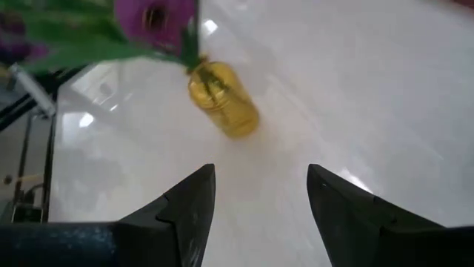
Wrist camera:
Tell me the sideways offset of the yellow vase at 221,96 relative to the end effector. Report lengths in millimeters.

That's 32 millimeters left.

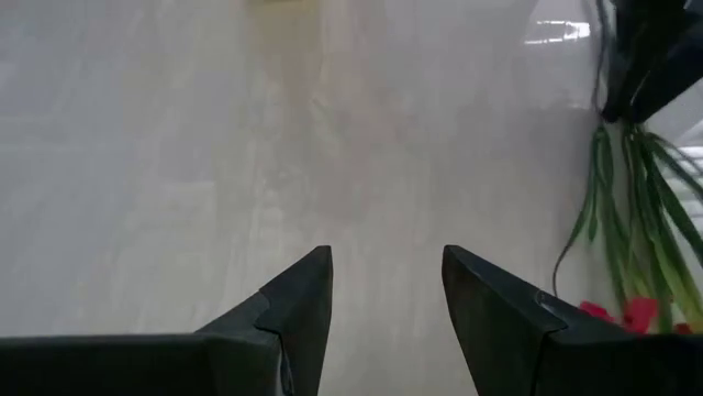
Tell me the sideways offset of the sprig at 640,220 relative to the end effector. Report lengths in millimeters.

That's 159 millimeters right.

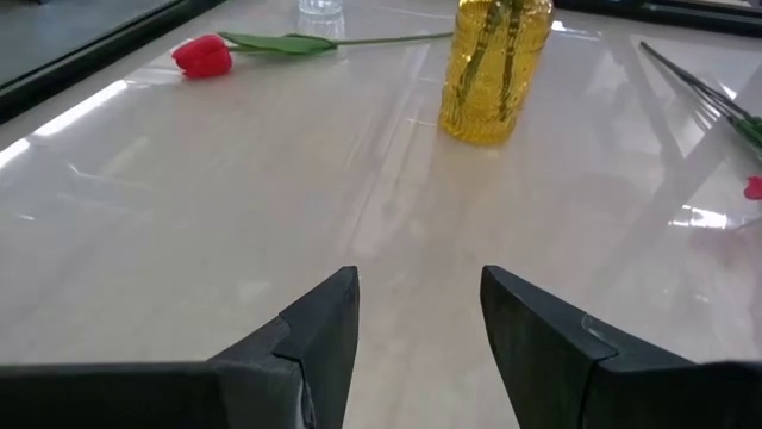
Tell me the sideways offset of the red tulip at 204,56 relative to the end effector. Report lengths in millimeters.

That's 169 millimeters left.

